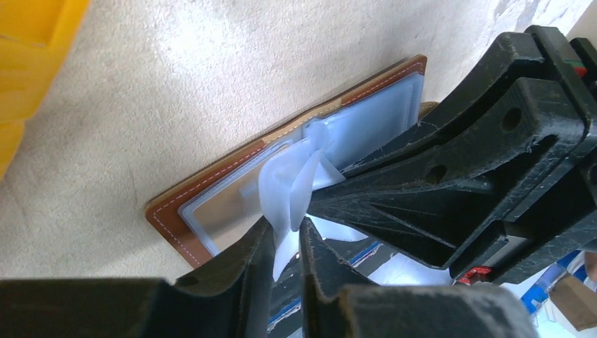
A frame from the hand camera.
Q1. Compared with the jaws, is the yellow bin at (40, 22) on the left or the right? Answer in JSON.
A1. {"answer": "left"}

